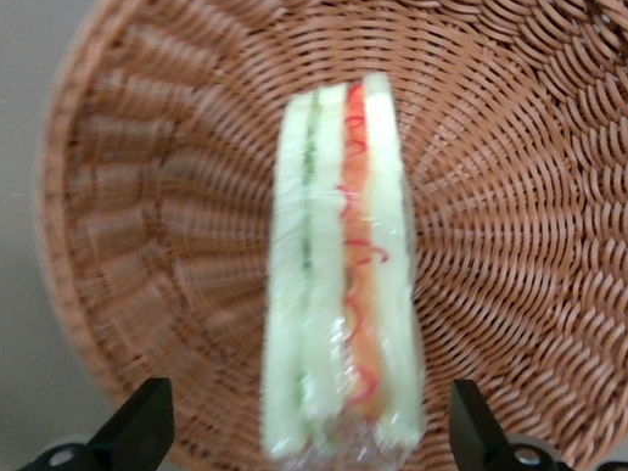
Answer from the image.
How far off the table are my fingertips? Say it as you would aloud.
four inches
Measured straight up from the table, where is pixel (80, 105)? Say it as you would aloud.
two inches
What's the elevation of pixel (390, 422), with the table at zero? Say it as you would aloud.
five inches
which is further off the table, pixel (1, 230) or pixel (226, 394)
pixel (226, 394)
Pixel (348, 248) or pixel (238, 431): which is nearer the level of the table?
pixel (238, 431)
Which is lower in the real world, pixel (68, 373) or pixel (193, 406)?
pixel (68, 373)
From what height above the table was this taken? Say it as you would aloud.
ten inches
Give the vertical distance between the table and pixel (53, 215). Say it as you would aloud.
two inches
